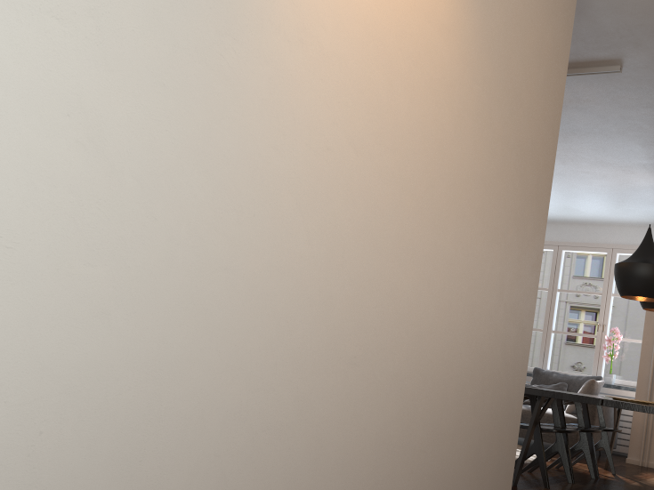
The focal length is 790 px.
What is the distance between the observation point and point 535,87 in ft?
11.8

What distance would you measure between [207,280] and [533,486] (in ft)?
13.4

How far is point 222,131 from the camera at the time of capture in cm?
195

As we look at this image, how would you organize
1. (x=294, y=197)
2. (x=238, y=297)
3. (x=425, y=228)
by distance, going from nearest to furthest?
(x=238, y=297) < (x=294, y=197) < (x=425, y=228)

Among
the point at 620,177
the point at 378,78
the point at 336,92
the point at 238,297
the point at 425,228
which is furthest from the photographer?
the point at 620,177

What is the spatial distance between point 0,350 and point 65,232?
0.26m

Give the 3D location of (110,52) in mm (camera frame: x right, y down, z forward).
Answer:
(-442, -394, 1675)

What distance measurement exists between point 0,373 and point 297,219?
94 centimetres

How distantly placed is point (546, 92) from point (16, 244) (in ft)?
9.23

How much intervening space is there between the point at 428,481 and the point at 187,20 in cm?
192

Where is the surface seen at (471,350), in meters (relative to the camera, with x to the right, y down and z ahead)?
(0.59, 0.43, 3.19)

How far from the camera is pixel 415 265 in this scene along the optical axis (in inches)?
109

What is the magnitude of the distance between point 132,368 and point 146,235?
0.97 feet

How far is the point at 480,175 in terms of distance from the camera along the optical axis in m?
3.17

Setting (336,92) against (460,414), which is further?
(460,414)

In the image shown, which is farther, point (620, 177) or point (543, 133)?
point (620, 177)

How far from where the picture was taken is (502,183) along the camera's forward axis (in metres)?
3.35

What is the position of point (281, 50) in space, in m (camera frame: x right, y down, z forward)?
(-0.12, -0.51, 2.12)

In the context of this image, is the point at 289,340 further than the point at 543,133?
No

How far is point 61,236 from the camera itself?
1.59 meters

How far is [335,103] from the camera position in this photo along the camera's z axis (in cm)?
233

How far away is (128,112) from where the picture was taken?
5.64 ft

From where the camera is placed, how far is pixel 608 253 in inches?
377
